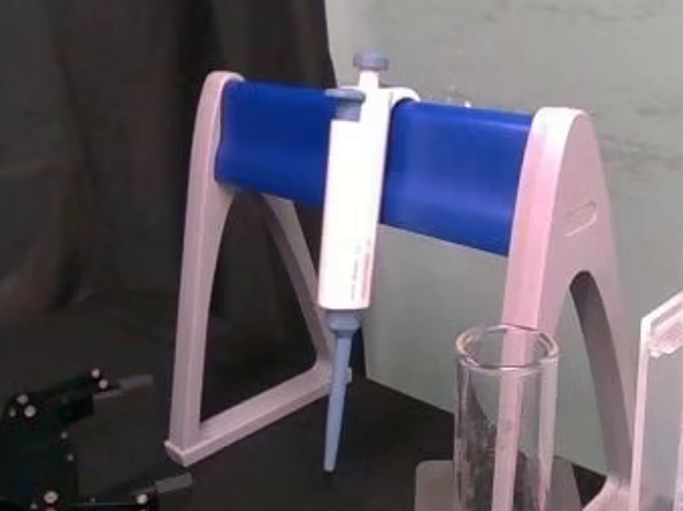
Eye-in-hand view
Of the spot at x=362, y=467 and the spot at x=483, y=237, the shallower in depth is the spot at x=483, y=237.
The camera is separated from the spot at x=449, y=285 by 1007 millimetres.
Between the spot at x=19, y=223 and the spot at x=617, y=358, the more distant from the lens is the spot at x=19, y=223.
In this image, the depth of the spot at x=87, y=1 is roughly 829 millimetres.
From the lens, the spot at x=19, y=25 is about 799 millimetres away.
